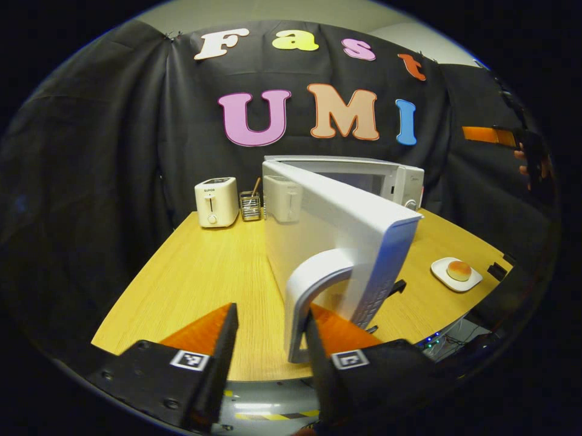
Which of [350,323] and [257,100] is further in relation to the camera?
[257,100]

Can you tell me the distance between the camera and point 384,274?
0.101 meters

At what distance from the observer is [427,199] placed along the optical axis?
3.155 ft

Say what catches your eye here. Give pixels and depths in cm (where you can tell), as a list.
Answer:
- white microwave (398, 178): 43.1 cm
- wire utensil holder (250, 206)
- wooden table (197, 273): 35.5 cm
- white plate (441, 270)
- white toaster (216, 201): 55.1 cm

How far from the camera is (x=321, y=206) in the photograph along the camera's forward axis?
0.486 ft

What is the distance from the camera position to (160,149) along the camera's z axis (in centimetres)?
63.6

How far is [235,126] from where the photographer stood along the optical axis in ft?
2.309

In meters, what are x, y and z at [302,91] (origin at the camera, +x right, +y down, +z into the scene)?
(0.068, -0.608, 0.658)

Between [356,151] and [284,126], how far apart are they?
0.340 metres

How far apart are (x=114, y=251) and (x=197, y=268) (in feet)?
1.146

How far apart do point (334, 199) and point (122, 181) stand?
2.302 feet

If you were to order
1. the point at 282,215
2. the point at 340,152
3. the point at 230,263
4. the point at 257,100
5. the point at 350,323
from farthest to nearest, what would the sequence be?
1. the point at 340,152
2. the point at 257,100
3. the point at 230,263
4. the point at 282,215
5. the point at 350,323

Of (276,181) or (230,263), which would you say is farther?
(230,263)

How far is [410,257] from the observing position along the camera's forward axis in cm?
43.1

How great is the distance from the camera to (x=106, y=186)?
38.7 cm

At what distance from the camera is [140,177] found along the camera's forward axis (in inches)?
21.97

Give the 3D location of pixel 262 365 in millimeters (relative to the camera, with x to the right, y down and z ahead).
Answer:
(-29, 212, 175)

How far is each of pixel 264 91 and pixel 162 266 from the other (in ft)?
2.663
